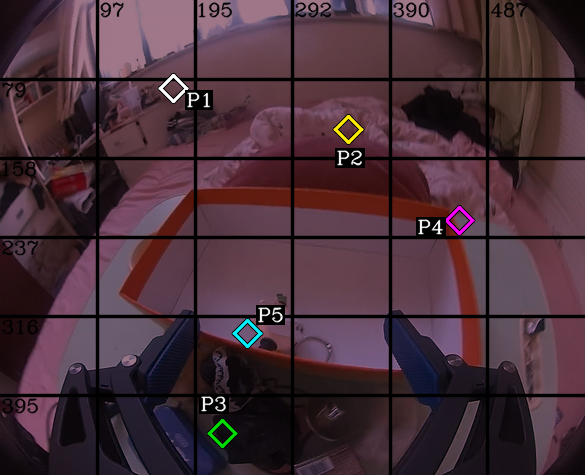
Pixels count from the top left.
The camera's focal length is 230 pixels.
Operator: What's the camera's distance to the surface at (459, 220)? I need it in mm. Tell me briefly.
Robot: Somewhere near 238 mm.
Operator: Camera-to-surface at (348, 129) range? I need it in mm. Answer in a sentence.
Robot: That's 579 mm.
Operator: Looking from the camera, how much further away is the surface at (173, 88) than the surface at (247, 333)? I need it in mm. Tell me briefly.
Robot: By about 959 mm.
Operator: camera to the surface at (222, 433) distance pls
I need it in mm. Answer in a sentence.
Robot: I'd estimate 95 mm.
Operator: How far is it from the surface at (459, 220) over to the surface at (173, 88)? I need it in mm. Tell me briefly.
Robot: Roughly 1816 mm.
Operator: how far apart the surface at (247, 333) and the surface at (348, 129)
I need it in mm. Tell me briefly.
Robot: roughly 619 mm
